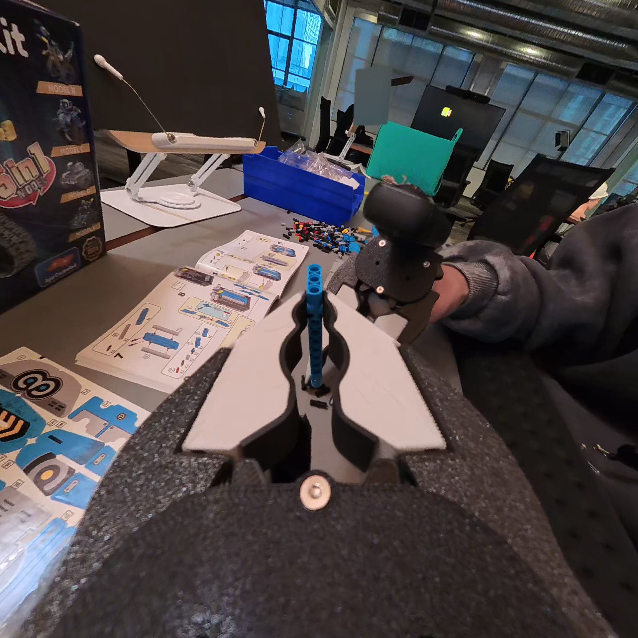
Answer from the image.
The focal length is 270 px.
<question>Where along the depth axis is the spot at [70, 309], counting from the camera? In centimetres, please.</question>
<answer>27.0 cm</answer>
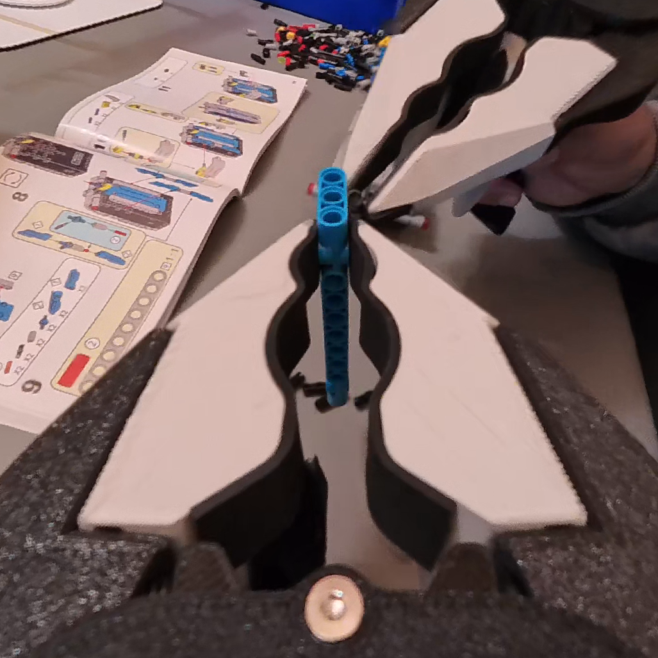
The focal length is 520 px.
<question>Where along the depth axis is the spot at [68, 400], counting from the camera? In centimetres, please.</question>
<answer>21.9 cm</answer>
